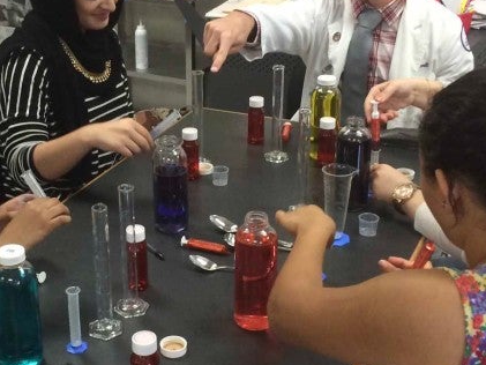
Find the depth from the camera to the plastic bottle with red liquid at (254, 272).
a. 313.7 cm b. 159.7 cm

b.

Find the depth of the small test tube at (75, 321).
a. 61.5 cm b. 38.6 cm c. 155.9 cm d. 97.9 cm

c.

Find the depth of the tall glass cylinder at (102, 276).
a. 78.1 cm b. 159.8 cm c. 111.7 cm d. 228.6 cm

b.

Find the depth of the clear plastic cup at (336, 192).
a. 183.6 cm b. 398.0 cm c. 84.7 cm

a.

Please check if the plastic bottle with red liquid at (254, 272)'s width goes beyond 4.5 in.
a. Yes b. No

b.

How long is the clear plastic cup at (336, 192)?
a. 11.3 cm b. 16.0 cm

a.

